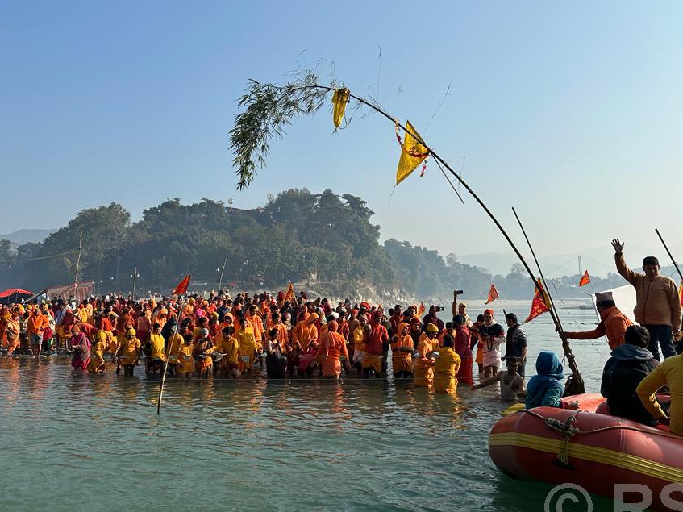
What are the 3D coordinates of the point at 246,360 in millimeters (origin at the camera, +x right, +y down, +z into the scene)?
(-2352, 2584, 15731)

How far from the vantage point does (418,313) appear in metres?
18.4

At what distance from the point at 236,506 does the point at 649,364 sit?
175 inches

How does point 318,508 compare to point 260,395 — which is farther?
point 260,395

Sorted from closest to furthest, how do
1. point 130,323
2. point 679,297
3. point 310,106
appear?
point 679,297, point 310,106, point 130,323

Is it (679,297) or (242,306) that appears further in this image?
(242,306)

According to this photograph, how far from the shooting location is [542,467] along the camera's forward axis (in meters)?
6.46

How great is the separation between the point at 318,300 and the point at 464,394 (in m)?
7.22

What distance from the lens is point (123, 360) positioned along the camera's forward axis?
1607 centimetres

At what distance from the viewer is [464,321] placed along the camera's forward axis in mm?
15204

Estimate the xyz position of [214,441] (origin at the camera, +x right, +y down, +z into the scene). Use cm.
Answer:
(-183, 267, 922)

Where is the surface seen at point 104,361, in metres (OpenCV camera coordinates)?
(-6.40, 2.85, 17.12)

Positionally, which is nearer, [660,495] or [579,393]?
[660,495]

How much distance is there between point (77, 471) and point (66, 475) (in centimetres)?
17

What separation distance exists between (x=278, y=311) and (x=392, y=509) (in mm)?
12074

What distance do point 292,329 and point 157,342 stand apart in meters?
3.51

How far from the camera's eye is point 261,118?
38.4 ft

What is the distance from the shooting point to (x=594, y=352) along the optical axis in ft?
95.6

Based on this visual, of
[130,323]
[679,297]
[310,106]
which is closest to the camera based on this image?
[679,297]

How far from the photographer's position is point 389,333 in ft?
55.2

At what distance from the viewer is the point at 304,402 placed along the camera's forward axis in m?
12.5

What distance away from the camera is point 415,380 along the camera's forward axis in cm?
1445

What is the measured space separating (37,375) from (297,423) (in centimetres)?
910
